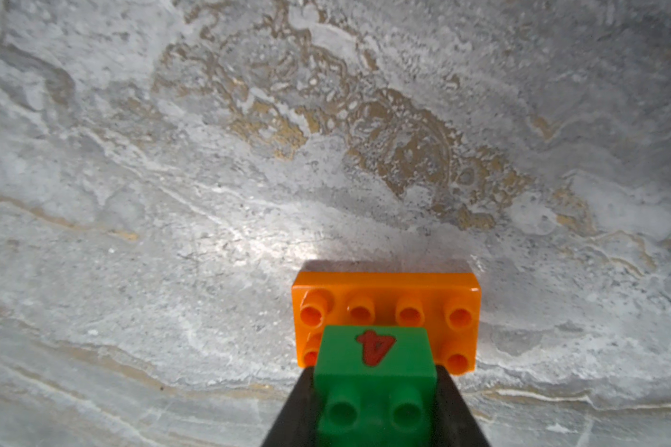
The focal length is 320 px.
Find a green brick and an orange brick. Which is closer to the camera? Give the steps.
Green brick: at (377, 400), depth ≈ 8.1 cm
Orange brick: at (433, 301), depth ≈ 10.3 cm
Depths: 8.1 < 10.3
Answer: green brick
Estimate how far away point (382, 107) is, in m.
0.101
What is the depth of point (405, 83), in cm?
9.9
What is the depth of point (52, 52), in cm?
10.0
